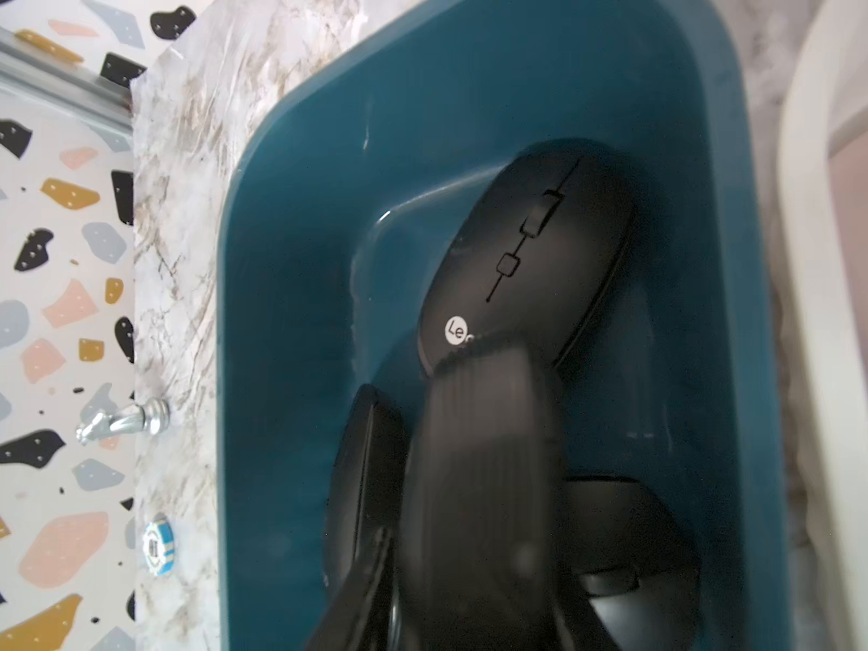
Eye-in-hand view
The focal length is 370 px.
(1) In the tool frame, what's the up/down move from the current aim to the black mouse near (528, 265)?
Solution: Up by 55mm
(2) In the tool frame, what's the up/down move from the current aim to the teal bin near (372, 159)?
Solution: Up by 82mm
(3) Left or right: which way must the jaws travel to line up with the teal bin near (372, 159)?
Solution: Left
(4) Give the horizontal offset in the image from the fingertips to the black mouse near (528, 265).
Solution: Right by 24mm
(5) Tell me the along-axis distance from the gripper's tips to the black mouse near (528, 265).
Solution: About 52mm
